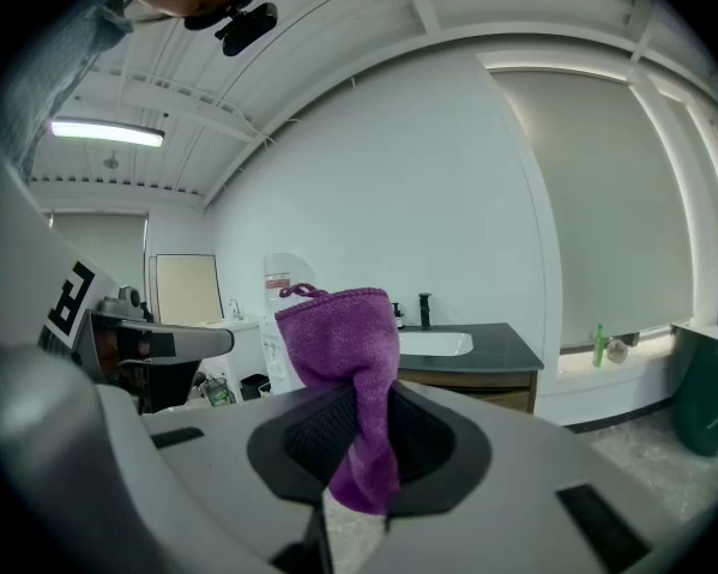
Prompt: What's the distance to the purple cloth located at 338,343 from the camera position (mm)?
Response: 96 millimetres

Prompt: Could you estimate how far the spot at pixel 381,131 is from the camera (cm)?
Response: 98.9 centimetres

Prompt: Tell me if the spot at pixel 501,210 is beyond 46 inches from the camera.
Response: No

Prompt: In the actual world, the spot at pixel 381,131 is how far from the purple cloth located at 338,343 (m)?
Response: 1.406 metres

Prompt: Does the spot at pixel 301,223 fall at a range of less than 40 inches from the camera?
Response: No

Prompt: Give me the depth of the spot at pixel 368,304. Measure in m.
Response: 0.098 metres

